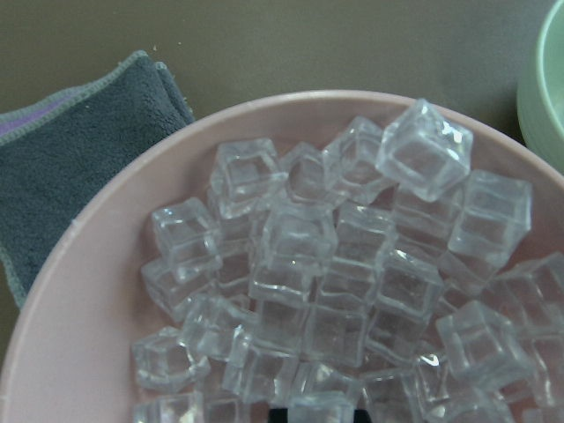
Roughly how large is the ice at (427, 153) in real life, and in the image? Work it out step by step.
Real size: about 3.3 cm
Edge pixels: (388, 126), (463, 178)
Size in pixels = sqrt((463 - 388)^2 + (178 - 126)^2) = 91 px
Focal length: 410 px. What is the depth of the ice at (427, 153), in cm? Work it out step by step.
Depth = focal length * real size / size in pixels = 410 * 3.3 / 91 = 14.9 cm
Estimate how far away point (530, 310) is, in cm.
14.8
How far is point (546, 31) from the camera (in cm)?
18.8
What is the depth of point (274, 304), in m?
0.17
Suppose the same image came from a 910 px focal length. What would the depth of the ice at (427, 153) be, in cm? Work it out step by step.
Depth = focal length * real size / size in pixels = 910 * 3.3 / 91 = 33.0 cm
